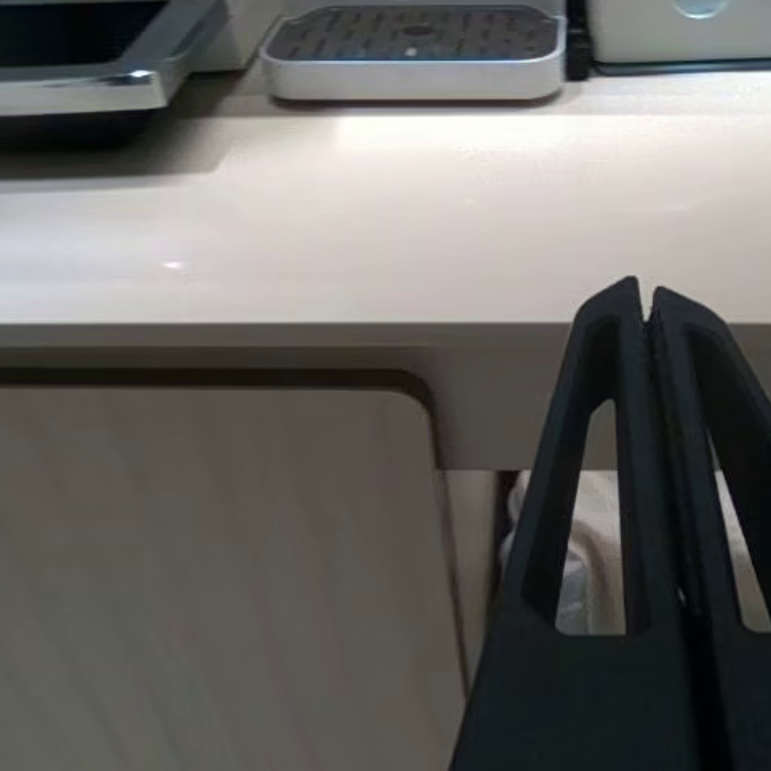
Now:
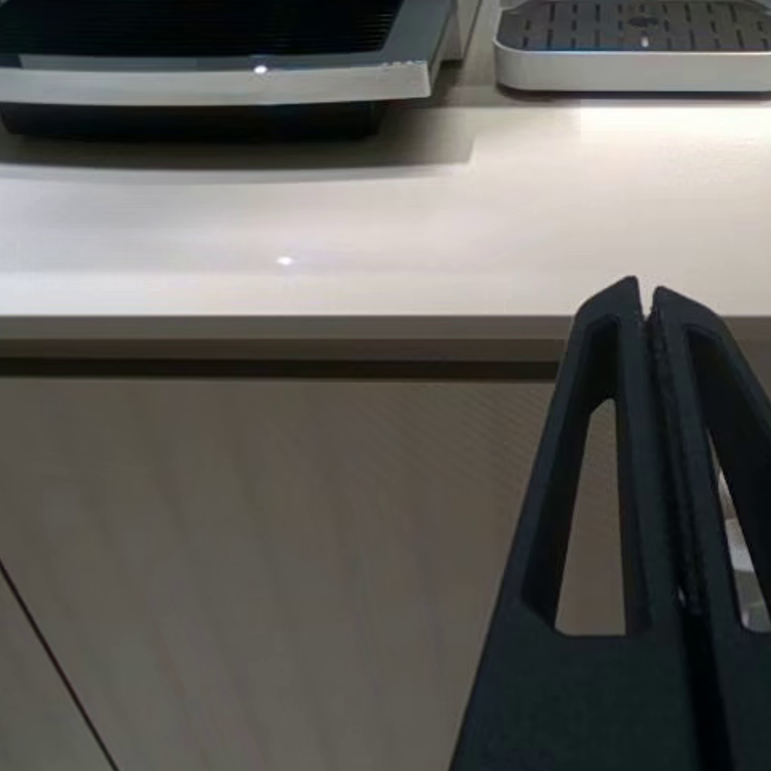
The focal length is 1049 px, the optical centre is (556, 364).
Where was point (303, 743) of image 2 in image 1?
[97, 748]
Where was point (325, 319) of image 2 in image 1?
[18, 326]
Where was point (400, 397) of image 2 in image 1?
[105, 403]
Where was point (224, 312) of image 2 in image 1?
out of view
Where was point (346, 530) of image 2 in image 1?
[86, 535]
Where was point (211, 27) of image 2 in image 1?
out of view
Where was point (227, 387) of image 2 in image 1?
out of view
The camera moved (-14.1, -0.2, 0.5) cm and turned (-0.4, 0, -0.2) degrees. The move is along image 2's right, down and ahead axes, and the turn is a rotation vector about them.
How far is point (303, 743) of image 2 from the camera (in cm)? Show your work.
Same point in image 1: (97, 748)
Lens distortion: small
Without the rotation = (97, 748) rotated by (0.4, 0, 0.2) degrees = (97, 738)
Parallax in x = 97 − 303 = -206 px
Pixels from centre = 97 − 556 = -459 px
Depth = (focal length × move right − pixels from centre × move ahead) ÷ parallax = (1049 × (-14.1) − (-459) × 0.5) ÷ (-206) = (-14790.9 − (-229.5)) ÷ (-206) = -14561.4 ÷ (-206) = 70.7 cm
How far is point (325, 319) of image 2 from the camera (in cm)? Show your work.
Same point in image 1: (18, 326)
Lens distortion: small
Without the rotation = (18, 326) rotated by (0.4, 0, 0.2) degrees = (18, 317)
Parallax in x = 18 − 325 = -307 px
Pixels from centre = 18 − 556 = -538 px
Depth = (focal length × move right − pixels from centre × move ahead) ÷ parallax = (1049 × (-14.1) − (-538) × 0.5) ÷ (-307) = (-14790.9 − (-269)) ÷ (-307) = -14521.9 ÷ (-307) = 47.3 cm
